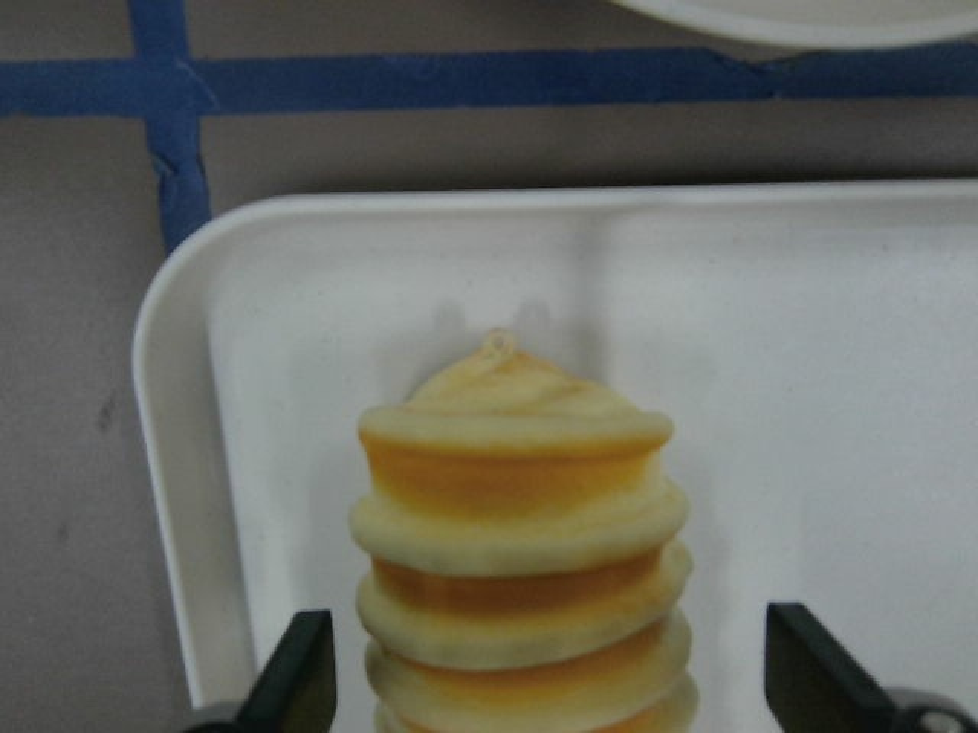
Operator: In the wrist-mounted camera's picture, how far above or below the tool's aim does the white tray at (x=796, y=321) appear? Round it.
Robot: 7 cm up
Operator: Say whether the white tray at (x=796, y=321) is left of the gripper.
Robot: Nope
